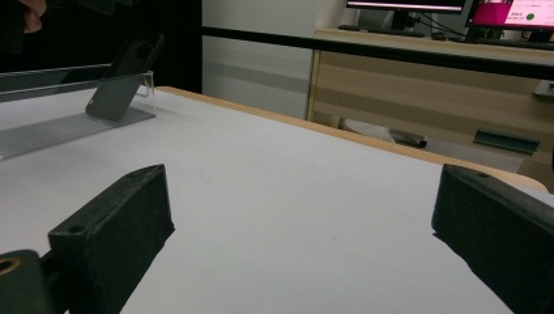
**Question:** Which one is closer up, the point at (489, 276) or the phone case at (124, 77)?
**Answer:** The point at (489, 276)

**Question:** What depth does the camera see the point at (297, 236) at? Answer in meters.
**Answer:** 0.243m

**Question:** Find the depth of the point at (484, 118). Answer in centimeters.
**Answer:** 122.0cm

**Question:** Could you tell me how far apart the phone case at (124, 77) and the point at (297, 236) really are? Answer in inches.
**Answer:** 13.3in

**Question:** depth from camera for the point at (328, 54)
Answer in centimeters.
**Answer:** 145.9cm

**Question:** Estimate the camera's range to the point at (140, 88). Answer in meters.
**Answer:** 0.432m

